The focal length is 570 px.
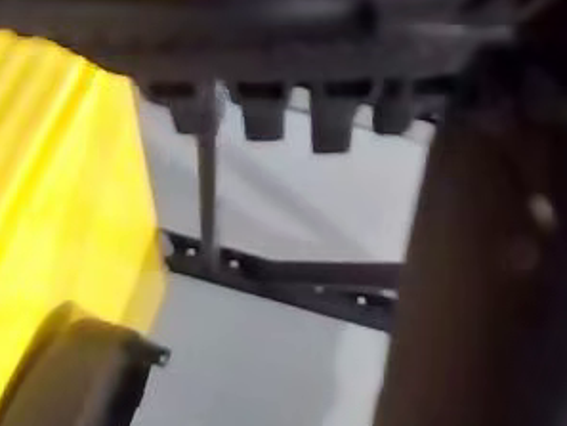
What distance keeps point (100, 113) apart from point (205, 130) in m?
0.216

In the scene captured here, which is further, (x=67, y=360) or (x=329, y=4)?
(x=67, y=360)

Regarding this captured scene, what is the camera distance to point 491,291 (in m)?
0.056

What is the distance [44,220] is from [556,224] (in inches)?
10.59

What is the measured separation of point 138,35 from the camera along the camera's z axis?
62mm

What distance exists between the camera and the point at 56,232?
0.985ft

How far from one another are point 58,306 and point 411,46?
0.326 metres

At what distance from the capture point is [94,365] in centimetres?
31.2

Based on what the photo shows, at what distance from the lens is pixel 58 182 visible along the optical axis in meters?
0.281

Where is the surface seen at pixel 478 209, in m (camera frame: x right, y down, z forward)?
(0.019, 0.000, 0.057)

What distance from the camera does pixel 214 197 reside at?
548 millimetres

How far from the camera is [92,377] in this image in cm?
30.9

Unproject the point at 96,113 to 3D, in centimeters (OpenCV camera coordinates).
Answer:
(-10.0, -5.2, 30.4)

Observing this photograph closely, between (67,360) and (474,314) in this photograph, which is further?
(67,360)

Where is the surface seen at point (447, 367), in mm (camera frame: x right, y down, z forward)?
(18, 17, 62)

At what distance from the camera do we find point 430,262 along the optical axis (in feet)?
0.210

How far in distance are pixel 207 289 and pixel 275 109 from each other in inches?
25.77

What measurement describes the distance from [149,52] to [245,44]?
0.039 ft

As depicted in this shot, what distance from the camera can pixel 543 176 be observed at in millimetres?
50

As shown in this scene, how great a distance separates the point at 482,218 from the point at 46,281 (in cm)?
29.6
